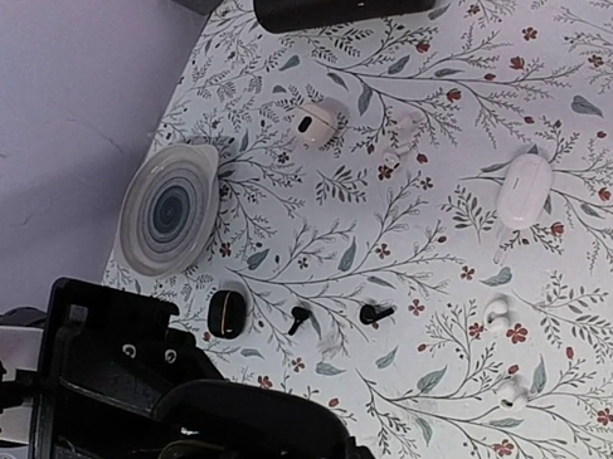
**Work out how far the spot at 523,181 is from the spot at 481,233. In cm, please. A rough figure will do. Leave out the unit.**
6

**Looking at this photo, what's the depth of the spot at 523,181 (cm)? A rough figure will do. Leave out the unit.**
32

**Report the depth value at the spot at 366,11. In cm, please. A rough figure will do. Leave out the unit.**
43

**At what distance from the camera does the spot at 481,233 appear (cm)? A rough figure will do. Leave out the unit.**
35

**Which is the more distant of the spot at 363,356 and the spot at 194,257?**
spot at 194,257

